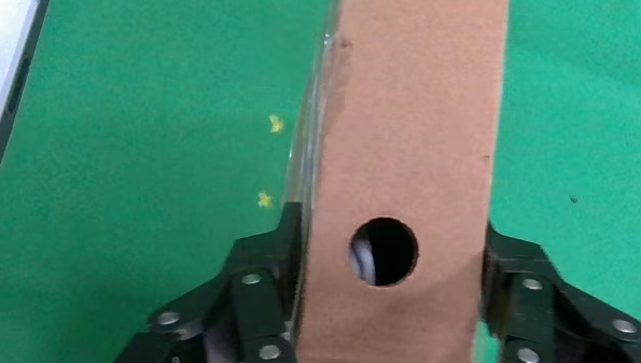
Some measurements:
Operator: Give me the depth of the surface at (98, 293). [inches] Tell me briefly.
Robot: Roughly 13.6 inches.
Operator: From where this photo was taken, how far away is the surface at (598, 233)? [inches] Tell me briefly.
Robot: 15.4 inches.
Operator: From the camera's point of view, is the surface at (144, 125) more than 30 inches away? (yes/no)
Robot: no
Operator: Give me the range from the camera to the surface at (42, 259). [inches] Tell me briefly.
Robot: About 13.6 inches from the camera.
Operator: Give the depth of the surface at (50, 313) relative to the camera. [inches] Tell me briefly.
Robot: About 13.5 inches from the camera.
